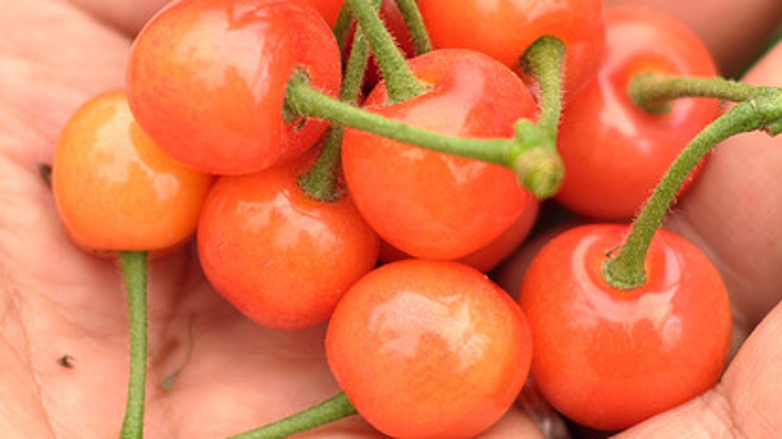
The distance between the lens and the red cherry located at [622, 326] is 15.9 centimetres.
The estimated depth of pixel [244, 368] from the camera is 17.3 centimetres.
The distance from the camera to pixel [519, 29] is 16.2 centimetres.
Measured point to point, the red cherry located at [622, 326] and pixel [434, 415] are 1.7 centimetres apart.
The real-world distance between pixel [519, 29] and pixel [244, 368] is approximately 3.9 centimetres.
